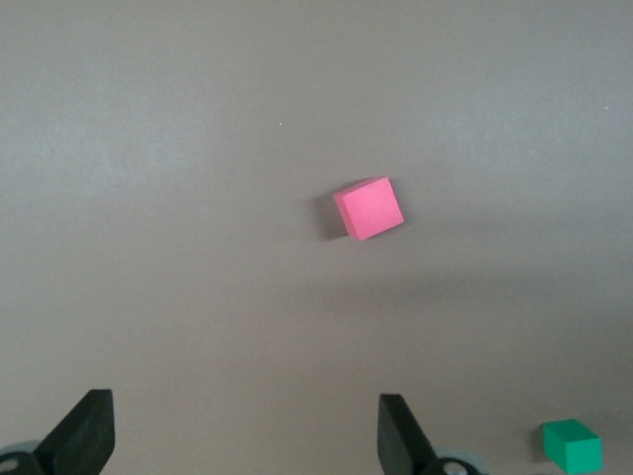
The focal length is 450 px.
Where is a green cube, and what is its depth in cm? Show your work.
Location: (571, 446)
Edges: (573, 419), (573, 474)
Apparent size = 474 − 419 = 55 px
True size ≈ 7.4 cm
Distance = focal length × true size ÷ apparent size = 450 × 7.4 ÷ 55 = 60.5 cm
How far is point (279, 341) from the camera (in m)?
0.623
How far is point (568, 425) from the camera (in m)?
0.645
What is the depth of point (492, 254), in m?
0.619
